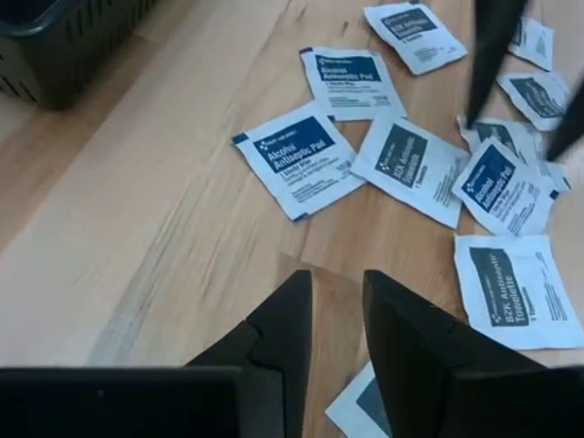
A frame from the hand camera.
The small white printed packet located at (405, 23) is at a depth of 0.251m.
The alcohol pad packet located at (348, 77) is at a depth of 0.218m.
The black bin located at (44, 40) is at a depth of 0.123m.
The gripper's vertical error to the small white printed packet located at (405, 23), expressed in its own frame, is 0.088m up.
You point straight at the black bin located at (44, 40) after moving 0.091m to the left and 0.067m up.
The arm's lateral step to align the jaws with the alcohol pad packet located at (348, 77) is 0.014m to the right.
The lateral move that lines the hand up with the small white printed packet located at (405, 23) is 0.054m to the right.
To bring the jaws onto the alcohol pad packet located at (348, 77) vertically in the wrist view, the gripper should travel 0.055m up.
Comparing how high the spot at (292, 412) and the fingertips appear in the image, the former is lower.
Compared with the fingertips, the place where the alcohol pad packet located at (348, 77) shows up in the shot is higher.
